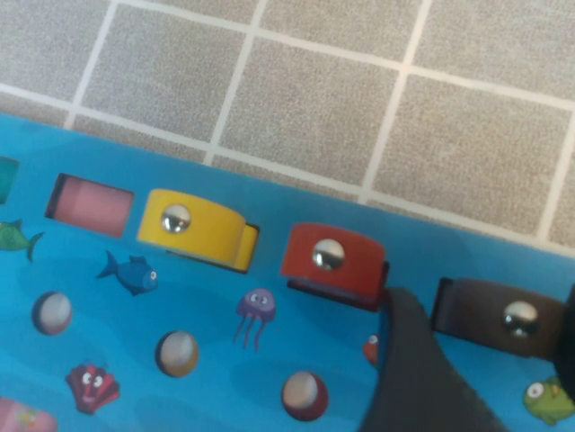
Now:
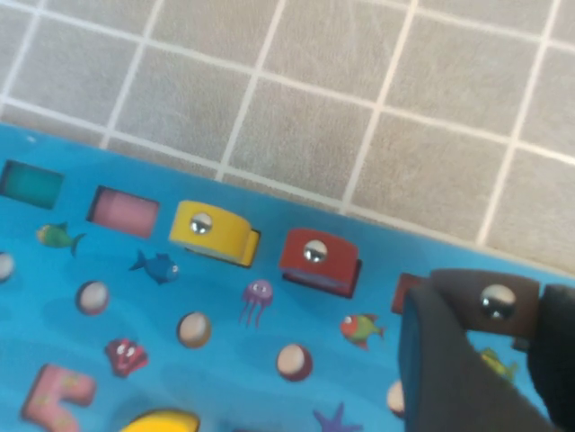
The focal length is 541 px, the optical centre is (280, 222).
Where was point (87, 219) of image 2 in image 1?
[47, 215]
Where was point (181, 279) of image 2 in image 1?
[160, 289]
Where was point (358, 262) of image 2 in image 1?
[384, 265]
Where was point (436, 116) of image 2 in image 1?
[479, 77]
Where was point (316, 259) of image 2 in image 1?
[329, 264]
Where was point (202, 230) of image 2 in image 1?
[177, 228]
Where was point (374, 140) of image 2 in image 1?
[401, 110]
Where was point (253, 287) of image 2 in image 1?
[251, 298]
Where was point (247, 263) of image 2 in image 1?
[243, 267]
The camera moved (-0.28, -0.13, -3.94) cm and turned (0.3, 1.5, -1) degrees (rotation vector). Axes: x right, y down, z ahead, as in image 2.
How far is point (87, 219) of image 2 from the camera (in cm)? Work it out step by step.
Match in image 1: (47, 215)
Lens distortion: small
With the camera's turn undone = (47, 215) rotated by (-0.3, -1.5, 1) degrees = (30, 214)
Parallax in x = 30 - 87 = -57 px
Pixels from centre = 30 - 280 = -250 px
Depth = (focal length * move right - pixels from centre * move ahead) / parallax = (541 * (-0.28) - (-250) * (-3.94)) / (-57) = (-151.48 - 985) / (-57) = -1136.48 / (-57) = 19.9 cm
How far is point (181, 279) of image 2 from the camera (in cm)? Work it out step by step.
Match in image 1: (160, 289)
Lens distortion: small
With the camera's turn undone = (160, 289) rotated by (-0.3, -1.5, 1) degrees = (144, 290)
Parallax in x = 144 - 181 = -37 px
Pixels from centre = 144 - 280 = -136 px
Depth = (focal length * move right - pixels from centre * move ahead) / parallax = (541 * (-0.28) - (-136) * (-3.94)) / (-37) = (-151.48 - 535.84) / (-37) = -687.32 / (-37) = 18.6 cm
